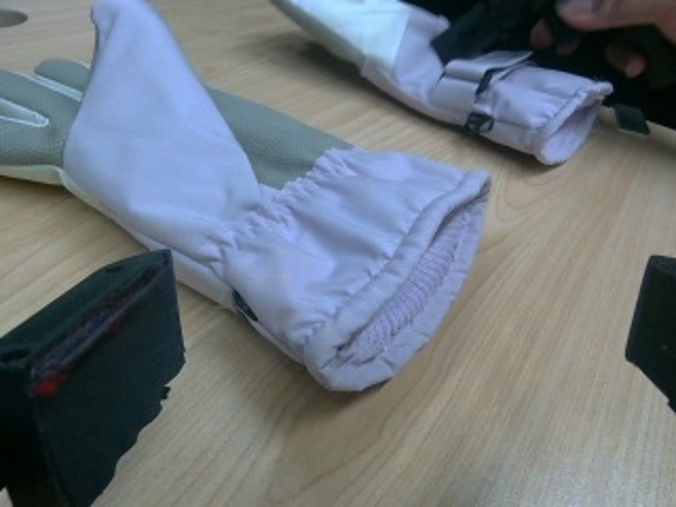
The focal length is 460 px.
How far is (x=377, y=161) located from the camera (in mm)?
175

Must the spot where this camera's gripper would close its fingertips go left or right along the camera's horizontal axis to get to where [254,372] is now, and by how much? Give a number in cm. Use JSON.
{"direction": "left", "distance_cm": 4.1}

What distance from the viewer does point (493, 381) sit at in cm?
14.8

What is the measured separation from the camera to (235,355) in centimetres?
14.7

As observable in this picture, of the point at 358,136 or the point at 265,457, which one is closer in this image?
the point at 265,457

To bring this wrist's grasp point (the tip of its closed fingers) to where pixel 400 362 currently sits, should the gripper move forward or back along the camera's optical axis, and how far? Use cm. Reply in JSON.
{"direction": "forward", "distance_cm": 2.9}

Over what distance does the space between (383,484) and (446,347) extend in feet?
0.174

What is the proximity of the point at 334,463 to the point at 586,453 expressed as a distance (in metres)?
0.075

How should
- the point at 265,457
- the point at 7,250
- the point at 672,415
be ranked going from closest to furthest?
the point at 265,457 < the point at 672,415 < the point at 7,250

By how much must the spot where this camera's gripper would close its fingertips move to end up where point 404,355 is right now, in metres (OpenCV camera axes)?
(0.005, 0.025, 0.030)

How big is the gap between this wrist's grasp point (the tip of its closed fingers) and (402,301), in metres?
0.030

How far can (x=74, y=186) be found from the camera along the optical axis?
0.181 metres

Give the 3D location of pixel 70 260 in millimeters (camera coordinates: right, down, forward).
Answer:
(-97, 3, 172)

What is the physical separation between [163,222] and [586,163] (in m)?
0.243

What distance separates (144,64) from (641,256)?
234mm

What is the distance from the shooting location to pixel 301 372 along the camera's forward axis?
145 mm

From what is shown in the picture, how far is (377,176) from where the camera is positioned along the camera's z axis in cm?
16.9

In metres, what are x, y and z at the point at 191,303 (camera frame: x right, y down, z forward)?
(-0.051, 0.017, 0.162)

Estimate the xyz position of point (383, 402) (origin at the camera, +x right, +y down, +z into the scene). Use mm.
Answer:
(14, 45, 139)

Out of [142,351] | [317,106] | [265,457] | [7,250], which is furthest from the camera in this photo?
[317,106]

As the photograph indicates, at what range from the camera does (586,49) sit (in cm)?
28.8

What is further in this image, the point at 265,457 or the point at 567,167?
the point at 567,167

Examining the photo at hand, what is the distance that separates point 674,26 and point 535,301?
0.651 ft

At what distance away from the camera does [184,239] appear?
15.4 centimetres

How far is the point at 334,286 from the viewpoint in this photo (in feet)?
0.441

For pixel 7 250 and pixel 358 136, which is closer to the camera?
pixel 7 250

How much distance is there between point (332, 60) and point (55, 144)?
8.98 inches
